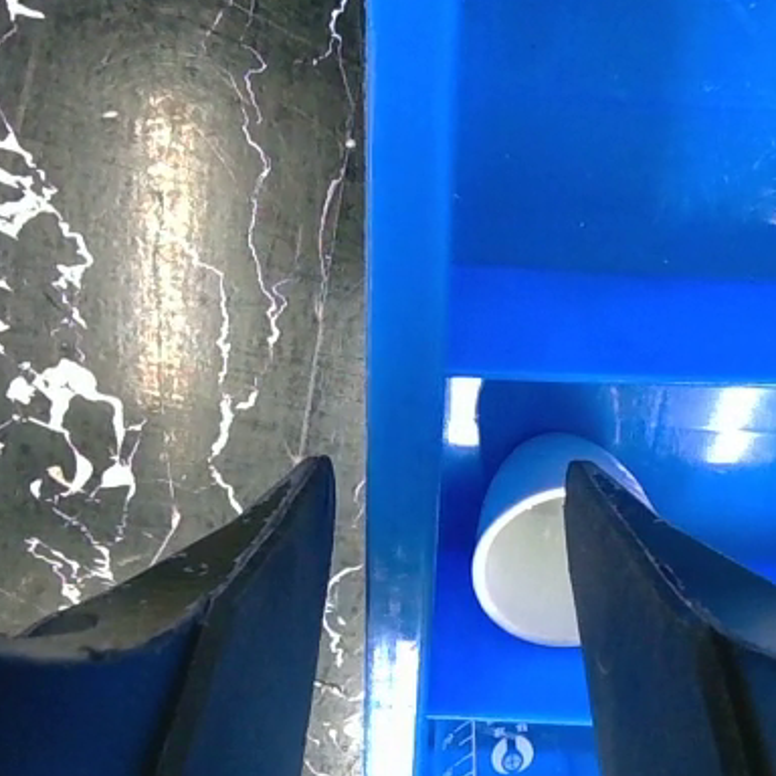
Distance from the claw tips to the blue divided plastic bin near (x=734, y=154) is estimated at 9.5 cm.
